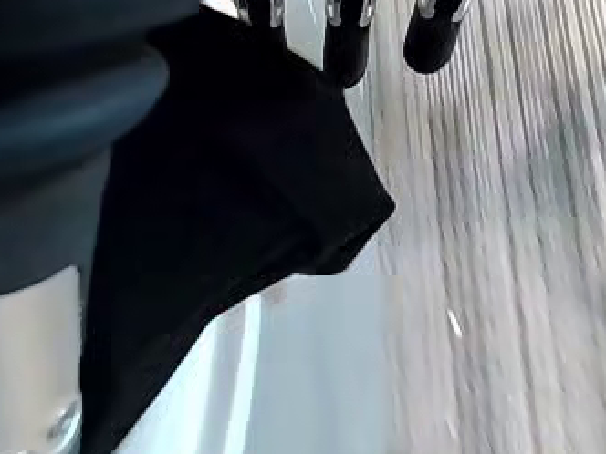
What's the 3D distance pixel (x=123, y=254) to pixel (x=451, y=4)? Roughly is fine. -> 9 cm
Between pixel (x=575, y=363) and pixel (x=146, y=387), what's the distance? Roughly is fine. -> 27 cm
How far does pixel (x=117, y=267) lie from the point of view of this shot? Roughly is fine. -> 12 cm
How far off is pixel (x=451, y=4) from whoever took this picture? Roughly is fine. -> 14 cm
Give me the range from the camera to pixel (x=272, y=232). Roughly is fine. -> 13 cm
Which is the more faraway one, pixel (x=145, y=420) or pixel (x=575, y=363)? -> pixel (x=575, y=363)
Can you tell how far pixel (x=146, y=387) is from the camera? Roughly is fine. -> 12 cm
